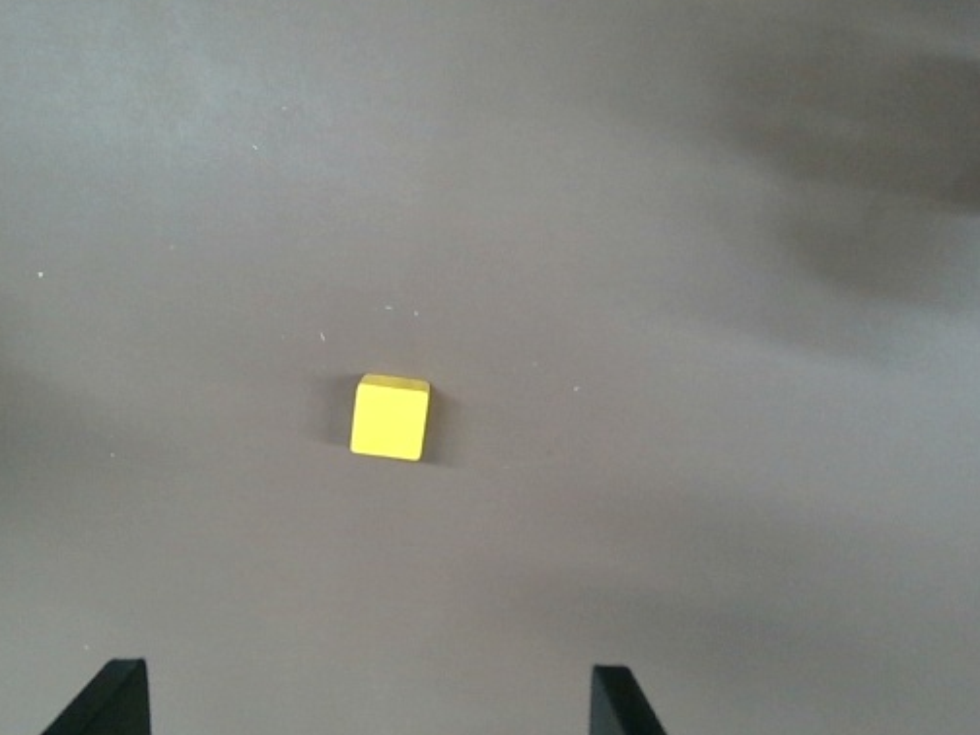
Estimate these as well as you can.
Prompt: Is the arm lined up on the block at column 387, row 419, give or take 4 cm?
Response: yes

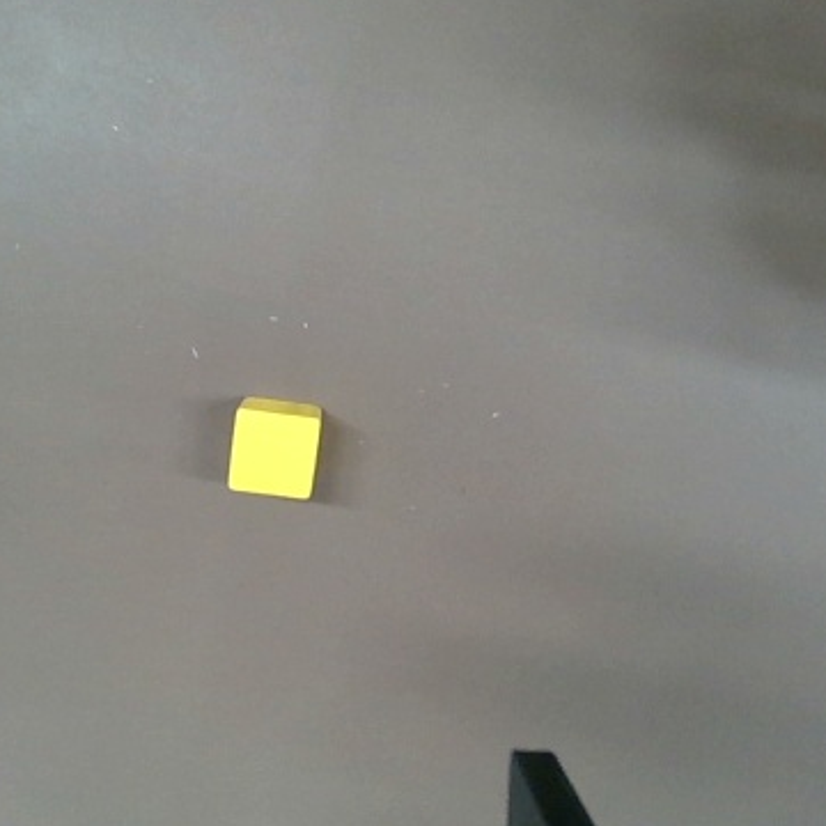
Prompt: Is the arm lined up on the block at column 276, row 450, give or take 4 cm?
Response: yes

